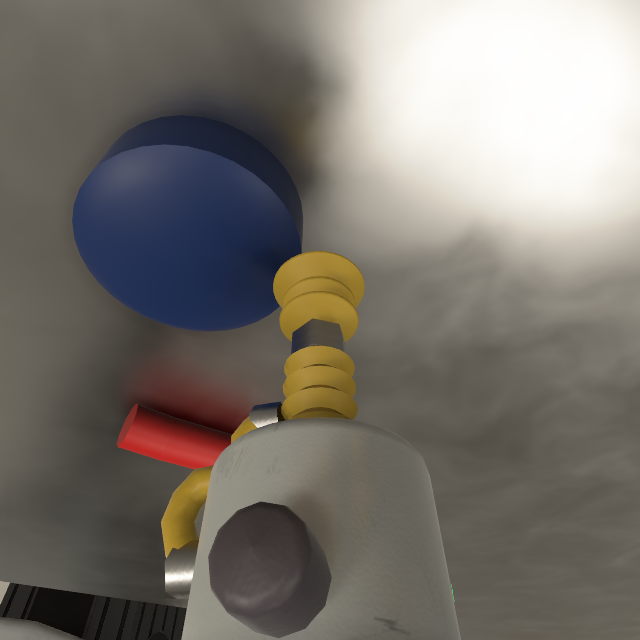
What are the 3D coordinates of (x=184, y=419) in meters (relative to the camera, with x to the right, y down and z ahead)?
(-0.071, 0.052, 0.237)

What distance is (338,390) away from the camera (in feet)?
0.30

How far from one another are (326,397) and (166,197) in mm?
70

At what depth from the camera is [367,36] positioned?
0.12 metres

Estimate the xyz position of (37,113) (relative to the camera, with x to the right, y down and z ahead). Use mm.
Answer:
(-81, -59, 130)

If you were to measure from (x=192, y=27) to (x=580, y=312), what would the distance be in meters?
0.17

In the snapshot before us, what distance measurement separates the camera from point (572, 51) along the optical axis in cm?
11.9

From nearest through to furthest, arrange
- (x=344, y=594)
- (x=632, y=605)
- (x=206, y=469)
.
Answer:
(x=344, y=594) → (x=206, y=469) → (x=632, y=605)

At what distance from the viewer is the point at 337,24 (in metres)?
0.12

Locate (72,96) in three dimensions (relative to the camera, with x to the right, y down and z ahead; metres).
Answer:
(-0.069, -0.062, 0.127)

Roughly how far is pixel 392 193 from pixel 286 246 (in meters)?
0.04

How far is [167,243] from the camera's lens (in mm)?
130

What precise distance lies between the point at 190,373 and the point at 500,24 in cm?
17.4

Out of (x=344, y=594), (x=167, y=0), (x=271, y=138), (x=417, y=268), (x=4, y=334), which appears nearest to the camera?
(x=344, y=594)

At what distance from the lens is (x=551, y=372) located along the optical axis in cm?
21.2

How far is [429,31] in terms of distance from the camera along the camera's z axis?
116 mm

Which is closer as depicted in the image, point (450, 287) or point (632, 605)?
point (450, 287)

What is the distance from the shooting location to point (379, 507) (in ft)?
0.21

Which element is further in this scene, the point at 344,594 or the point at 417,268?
the point at 417,268

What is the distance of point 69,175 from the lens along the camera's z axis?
14.3 centimetres

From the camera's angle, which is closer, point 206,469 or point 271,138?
point 206,469

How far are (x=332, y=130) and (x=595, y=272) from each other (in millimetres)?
113

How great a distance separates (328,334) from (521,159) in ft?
0.29
